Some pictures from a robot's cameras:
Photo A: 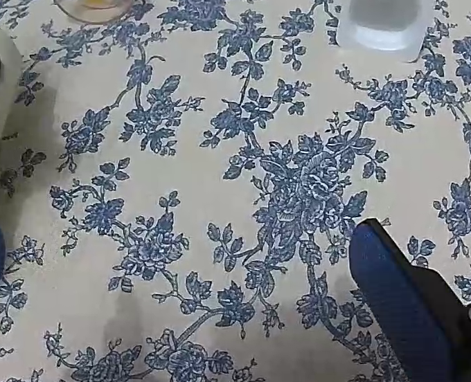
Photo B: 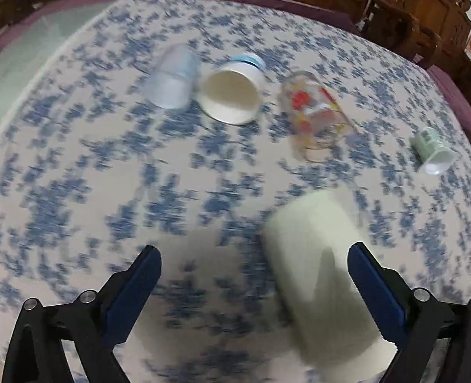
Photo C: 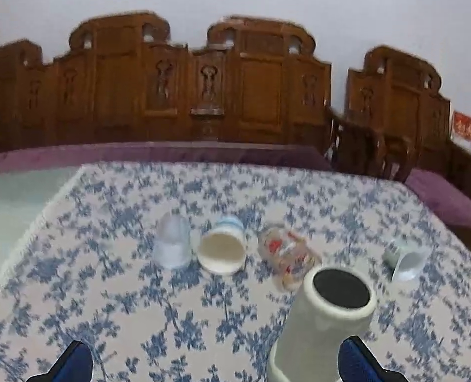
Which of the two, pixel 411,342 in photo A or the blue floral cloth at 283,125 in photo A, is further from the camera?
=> The blue floral cloth at 283,125 in photo A.
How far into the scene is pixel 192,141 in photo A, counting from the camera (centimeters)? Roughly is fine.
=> Approximately 25 cm.
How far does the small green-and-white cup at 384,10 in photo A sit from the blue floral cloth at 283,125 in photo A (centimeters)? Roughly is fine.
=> Approximately 11 cm.
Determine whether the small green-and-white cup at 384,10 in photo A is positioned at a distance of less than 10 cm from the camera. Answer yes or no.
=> No.
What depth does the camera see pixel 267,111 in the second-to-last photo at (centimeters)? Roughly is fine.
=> Approximately 29 cm.
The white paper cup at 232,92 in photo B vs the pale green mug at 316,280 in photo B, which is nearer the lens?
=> The pale green mug.
